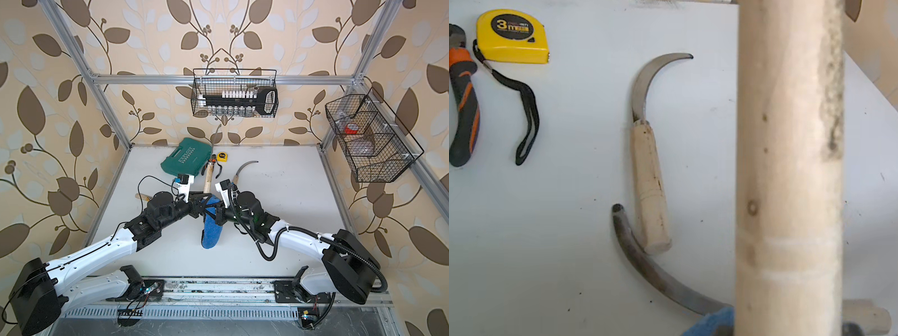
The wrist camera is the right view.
Prompt: how much further is pixel (x=539, y=206) than the small sickle @ (x=790, y=59) from the cam
[inches]
Response: About 11.4 in

Prompt: how much further is pixel (x=896, y=74) than the yellow tape measure @ (x=511, y=35) from the cam
[inches]
Response: About 9.2 in

Prompt: how much further is pixel (x=884, y=121) than pixel (x=541, y=42) from the cam
[inches]
Response: About 5.5 in

Prompt: how much further is pixel (x=541, y=87) than pixel (x=837, y=295) from the cam
[inches]
Response: About 13.7 in

Prompt: How far off is pixel (x=570, y=143) from whoever took this picture, in inches?
Response: About 15.7 in

Prompt: How far do you reckon the small sickle @ (x=790, y=59) is from the yellow tape measure @ (x=511, y=35), in inches?
Response: About 16.1 in

